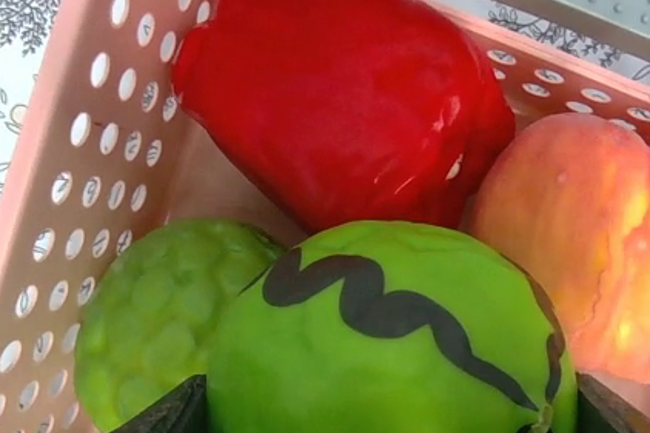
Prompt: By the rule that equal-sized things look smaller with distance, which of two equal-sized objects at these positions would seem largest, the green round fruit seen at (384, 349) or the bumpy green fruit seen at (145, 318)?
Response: The green round fruit.

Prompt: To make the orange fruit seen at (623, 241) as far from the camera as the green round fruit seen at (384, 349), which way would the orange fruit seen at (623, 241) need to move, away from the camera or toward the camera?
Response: Toward the camera.

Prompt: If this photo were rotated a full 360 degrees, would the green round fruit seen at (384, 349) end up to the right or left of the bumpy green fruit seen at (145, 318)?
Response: Right.

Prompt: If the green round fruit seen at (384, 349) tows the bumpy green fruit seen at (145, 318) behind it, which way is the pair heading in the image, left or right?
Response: Right.

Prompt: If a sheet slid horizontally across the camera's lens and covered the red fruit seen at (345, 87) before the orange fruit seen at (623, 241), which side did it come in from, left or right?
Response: Left.

